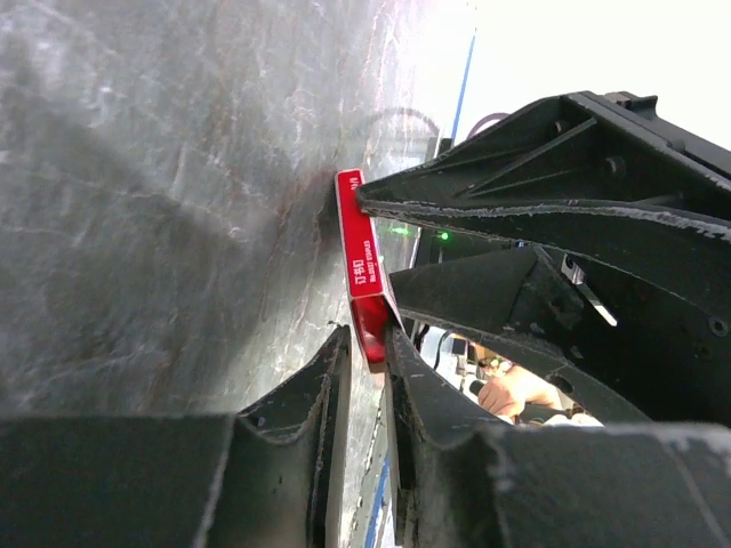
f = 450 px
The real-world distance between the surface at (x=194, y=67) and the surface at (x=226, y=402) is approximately 85 mm.
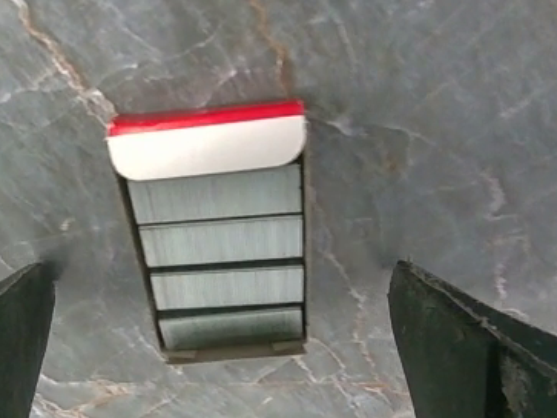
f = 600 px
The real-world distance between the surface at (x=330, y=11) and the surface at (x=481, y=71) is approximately 34 mm.
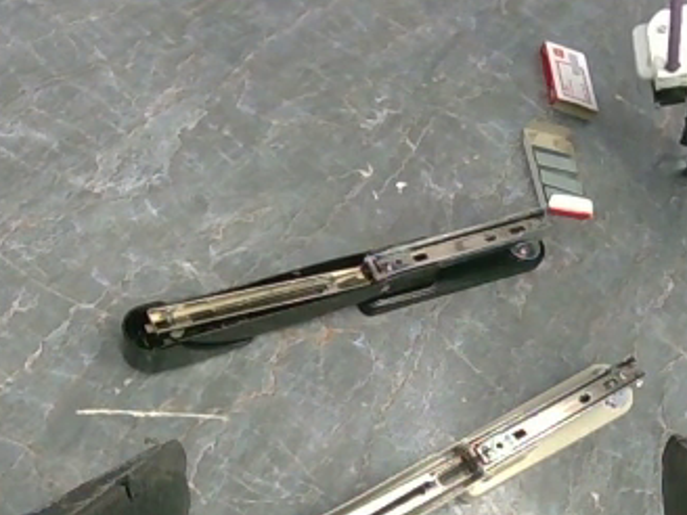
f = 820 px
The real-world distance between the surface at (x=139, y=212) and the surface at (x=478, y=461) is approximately 227 mm.
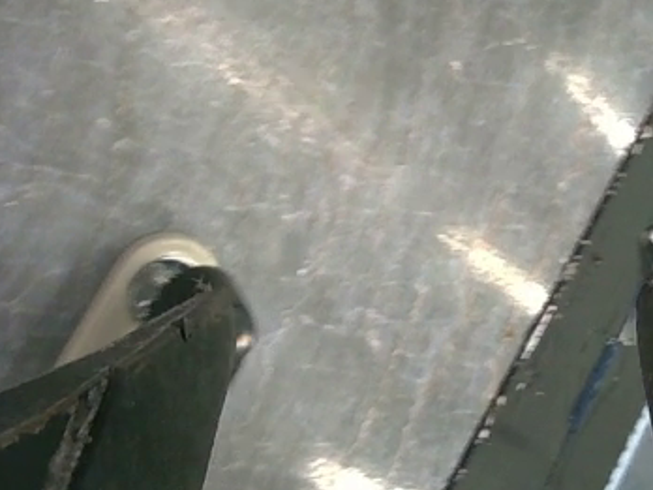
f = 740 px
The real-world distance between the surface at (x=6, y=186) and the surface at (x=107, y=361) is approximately 160 mm.
